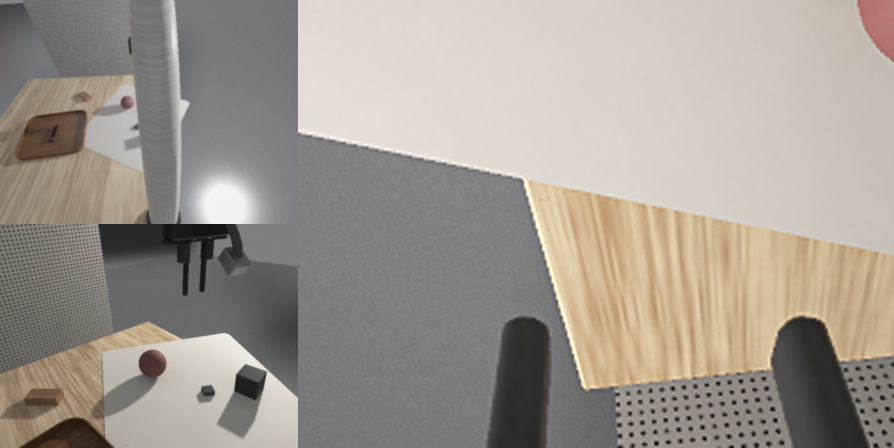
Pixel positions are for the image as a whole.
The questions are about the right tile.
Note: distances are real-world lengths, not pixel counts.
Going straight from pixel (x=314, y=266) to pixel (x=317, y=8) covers 129.3 centimeters.
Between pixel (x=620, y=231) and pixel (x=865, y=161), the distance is 10.8 centimeters.
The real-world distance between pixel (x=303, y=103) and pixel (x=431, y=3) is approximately 6.8 centimeters.
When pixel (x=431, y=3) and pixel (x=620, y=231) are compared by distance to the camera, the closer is pixel (x=431, y=3).
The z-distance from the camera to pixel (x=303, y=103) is 24.1 centimeters.
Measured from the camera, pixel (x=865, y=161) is 26.8 centimeters away.
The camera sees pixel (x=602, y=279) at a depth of 31.3 centimeters.
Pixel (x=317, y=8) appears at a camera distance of 21.6 centimeters.
